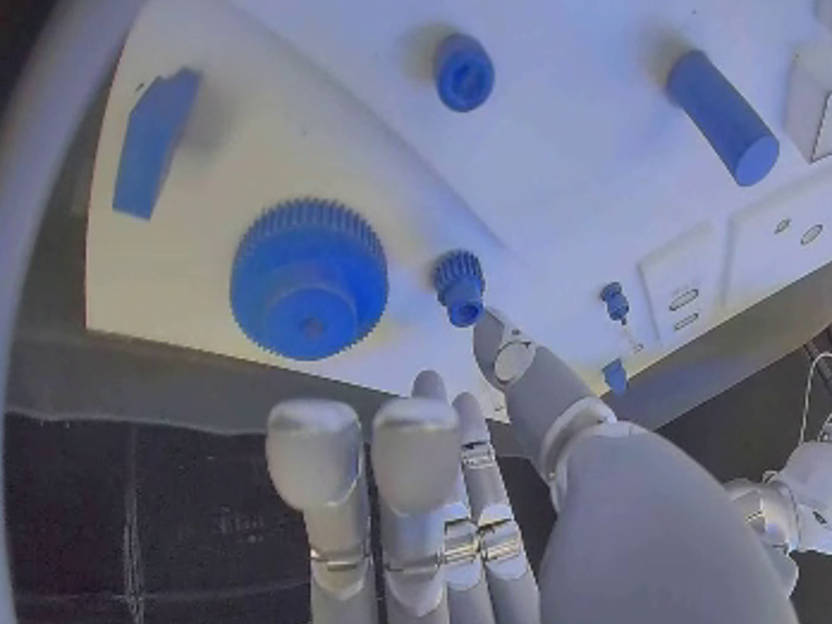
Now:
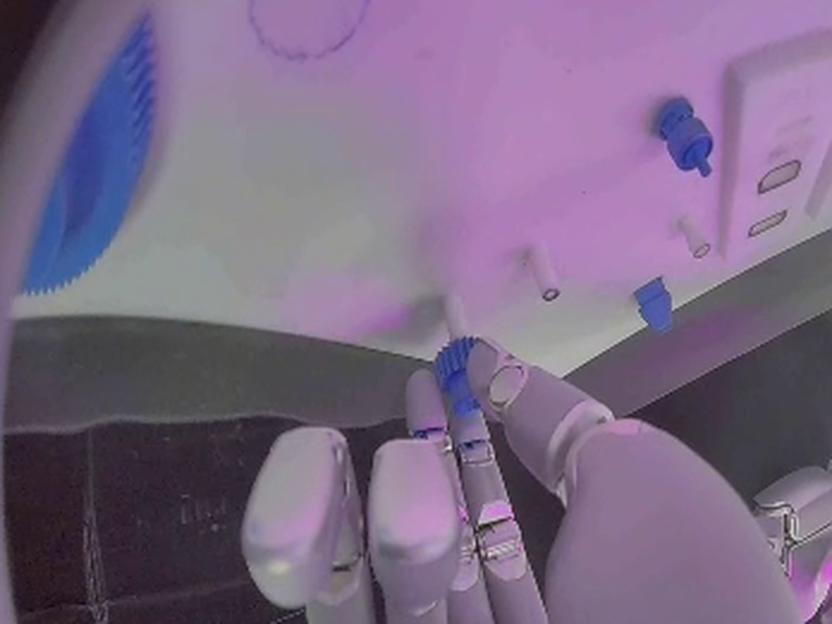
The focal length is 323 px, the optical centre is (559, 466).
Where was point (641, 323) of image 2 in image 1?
[606, 388]
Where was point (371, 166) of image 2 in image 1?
[463, 326]
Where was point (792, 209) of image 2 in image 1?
[702, 310]
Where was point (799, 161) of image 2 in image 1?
[696, 289]
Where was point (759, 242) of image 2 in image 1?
[683, 332]
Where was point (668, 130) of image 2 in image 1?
[605, 299]
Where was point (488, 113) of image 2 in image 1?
[517, 305]
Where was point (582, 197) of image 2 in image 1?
[562, 330]
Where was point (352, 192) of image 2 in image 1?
[451, 336]
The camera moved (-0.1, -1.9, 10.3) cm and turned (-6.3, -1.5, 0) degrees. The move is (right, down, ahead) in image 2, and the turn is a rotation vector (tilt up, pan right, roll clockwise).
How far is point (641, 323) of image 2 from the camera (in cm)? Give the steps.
Same point in image 1: (606, 388)
Lens distortion: too large to triangulate
Depth ≈ 24.5 cm
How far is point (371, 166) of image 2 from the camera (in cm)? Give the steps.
Same point in image 1: (463, 326)
Lens distortion: too large to triangulate
Depth ≈ 6.2 cm
